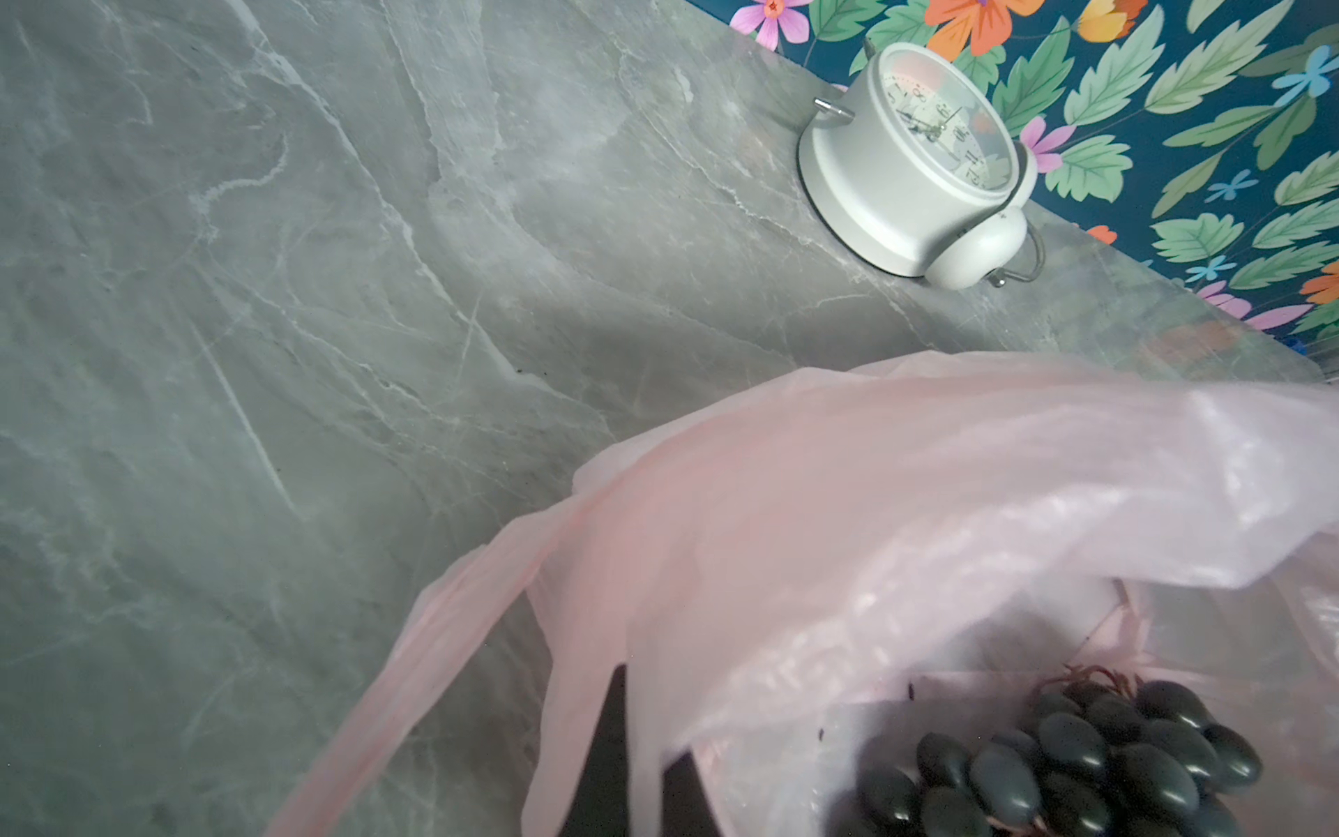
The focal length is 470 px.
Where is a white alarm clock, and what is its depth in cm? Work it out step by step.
Location: (918, 176)
Edges: (848, 91), (996, 268)
Span in pixels = √((996 - 848)² + (268 - 91)²) = 231 px
Physical span ≈ 11.9 cm
Depth = focal length · physical span / span in pixels = 470 · 11.9 / 231 = 24.2 cm
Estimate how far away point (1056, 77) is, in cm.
34.6
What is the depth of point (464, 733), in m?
0.133
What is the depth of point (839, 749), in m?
0.159
